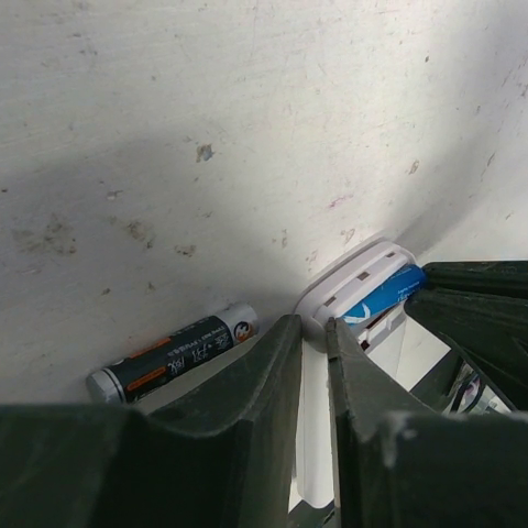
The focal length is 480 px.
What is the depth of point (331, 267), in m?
0.160
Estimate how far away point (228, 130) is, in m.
0.098
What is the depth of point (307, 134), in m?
0.117
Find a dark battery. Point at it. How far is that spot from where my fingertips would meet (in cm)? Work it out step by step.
Where the fingertips would meet: pixel (314, 324), depth ≈ 14.9 cm
Dark battery: pixel (173, 352), depth ≈ 11.0 cm
Ahead = object depth − fingertip depth = 11.0 − 14.9 = -3.9 cm
Right of the fingertips ≈ -3.1 cm
Down from the fingertips ≈ 0.2 cm
Total distance = √(ahead² + right² + down²) = √((-3.9)² + (-3.1)² + 0.2²) = 5.0 cm
